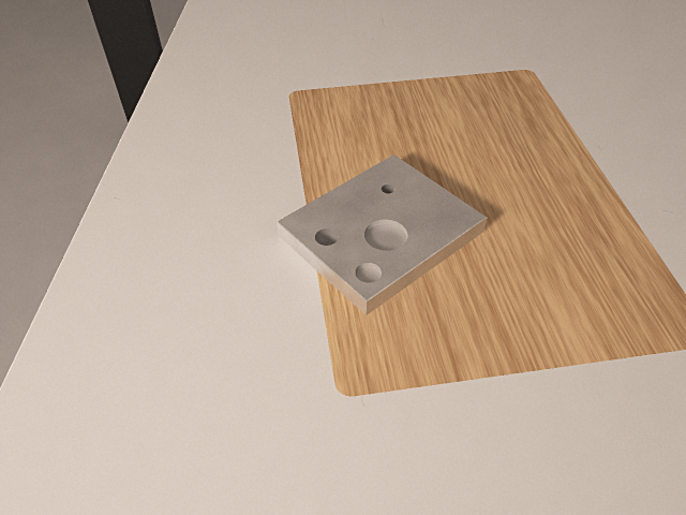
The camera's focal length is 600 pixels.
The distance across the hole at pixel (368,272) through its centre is 1.5 cm.
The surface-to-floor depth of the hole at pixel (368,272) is 0.4 cm.
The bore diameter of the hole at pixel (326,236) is 1.4 cm.
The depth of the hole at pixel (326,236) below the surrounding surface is 1.1 cm.
